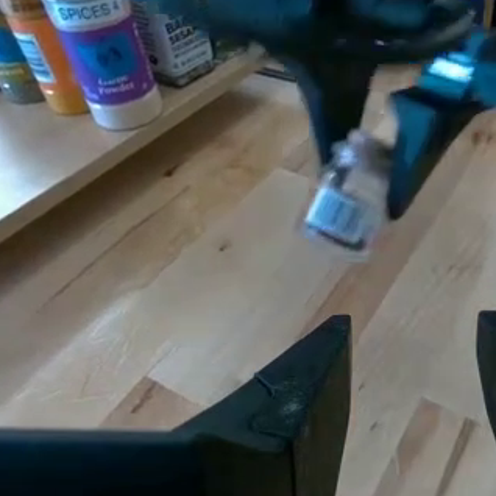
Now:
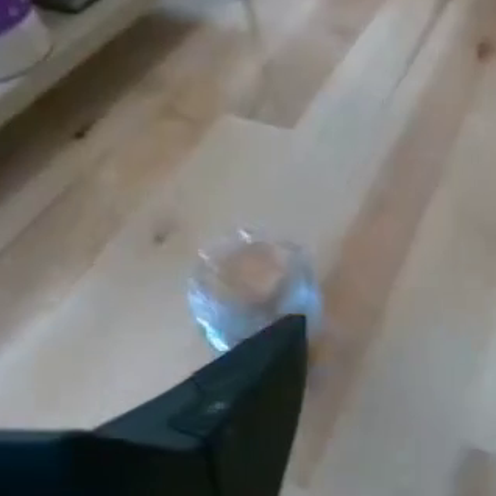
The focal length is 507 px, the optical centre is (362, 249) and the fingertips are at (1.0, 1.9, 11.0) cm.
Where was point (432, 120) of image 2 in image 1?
[431, 185]
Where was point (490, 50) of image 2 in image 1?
[481, 138]
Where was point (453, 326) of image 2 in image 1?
[424, 323]
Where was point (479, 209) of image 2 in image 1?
[455, 249]
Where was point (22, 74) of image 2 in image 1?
[141, 127]
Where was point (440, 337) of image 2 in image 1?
[414, 330]
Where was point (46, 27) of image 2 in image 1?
[160, 96]
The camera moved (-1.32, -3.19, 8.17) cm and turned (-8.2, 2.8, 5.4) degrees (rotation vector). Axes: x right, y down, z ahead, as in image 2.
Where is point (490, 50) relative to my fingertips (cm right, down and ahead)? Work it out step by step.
In image 1: (481, 138)
Lens distortion: small
Without the rotation = (481, 138) rotated by (8.2, -2.8, -5.4) degrees = (445, 50)
Parallax in x = 445 − 490 = -45 px
Pixels from centre = 445 − 362 = 83 px
Depth = (focal length × move right − pixels from centre × move ahead) ÷ parallax = (507 × (-1.32) − 83 × 8.17) ÷ (-45) = (-669.24 − 678.11) ÷ (-45) = -1347.35 ÷ (-45) = 29.9 cm
Right of the camera = (x − centre x) × depth ÷ focal length = (490 − 362) × 29.9 ÷ 507 = 7.5 cm
Down from the camera = (y − centre y) × depth ÷ focal length = (50 − 249) × 29.9 ÷ 507 = -11.7 cm
Offset = (right, down, depth) − fingertips = (7.5, -11.7, 29.9) − (1.0, 1.9, 11.0) = (6.5, -13.6, 18.9) cm
Would closing now pinch that exact spot? no
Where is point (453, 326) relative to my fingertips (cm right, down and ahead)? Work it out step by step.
In image 1: (424, 323)
Lens distortion: small
Without the rotation = (424, 323) rotated by (8.2, -2.8, -5.4) degrees = (402, 245)
Parallax in y = 245 − 326 = -81 px
Pixels from centre = 245 − 249 = -4 px
Depth = (focal length × move down − pixels from centre × move ahead) ÷ parallax = (507 × (-3.19) − (-4) × 8.17) ÷ (-81) = (-1617.33 − (-32.68)) ÷ (-81) = -1584.65 ÷ (-81) = 19.6 cm
Right of the camera = (x − centre x) × depth ÷ focal length = (453 − 362) × 19.6 ÷ 507 = 3.5 cm
Down from the camera = (y − centre y) × depth ÷ focal length = (326 − 249) × 19.6 ÷ 507 = 3.0 cm
Offset = (right, down, depth) − fingertips = (3.5, 3.0, 19.6) − (1.0, 1.9, 11.0) = (2.5, 1.1, 8.6) cm
Would closing now pinch that exact spot? no
